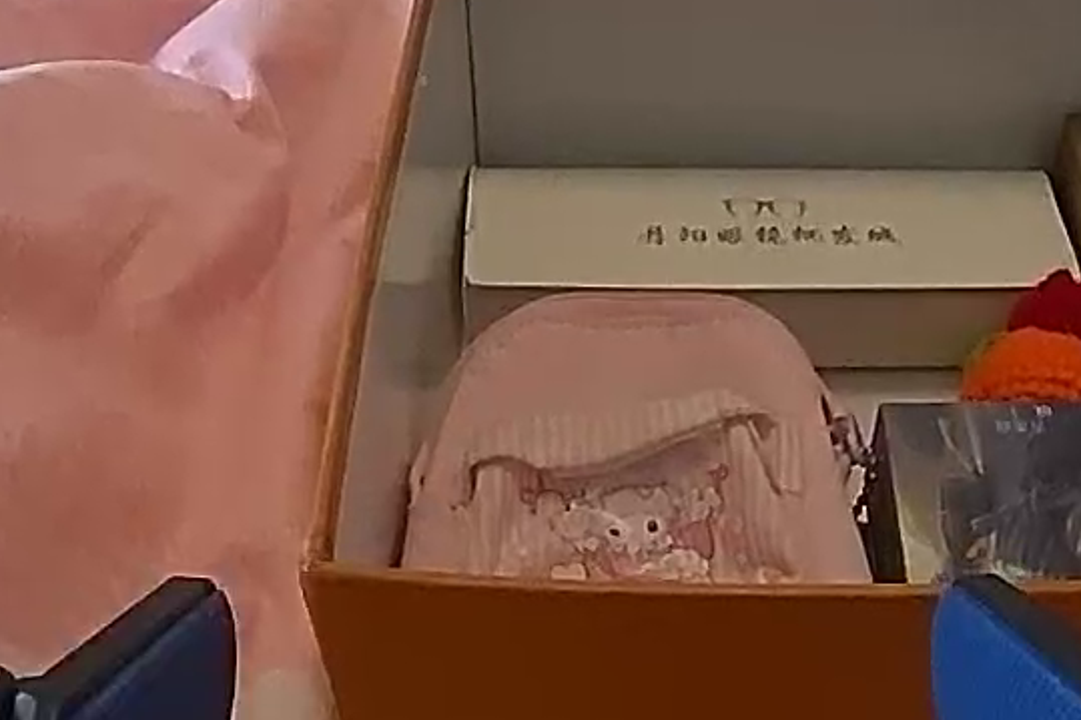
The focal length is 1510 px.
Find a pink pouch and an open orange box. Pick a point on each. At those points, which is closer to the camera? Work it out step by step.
Pink pouch: pixel (630, 464), depth ≈ 27.5 cm
Open orange box: pixel (680, 714), depth ≈ 20.6 cm
Depths: 20.6 < 27.5
Closer: open orange box
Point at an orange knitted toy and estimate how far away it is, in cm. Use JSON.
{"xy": [1061, 343], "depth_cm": 31.9}
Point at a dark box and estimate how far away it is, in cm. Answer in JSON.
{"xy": [1031, 494], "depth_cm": 27.4}
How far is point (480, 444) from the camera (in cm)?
28.2
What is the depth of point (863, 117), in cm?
37.2
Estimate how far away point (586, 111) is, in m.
0.381
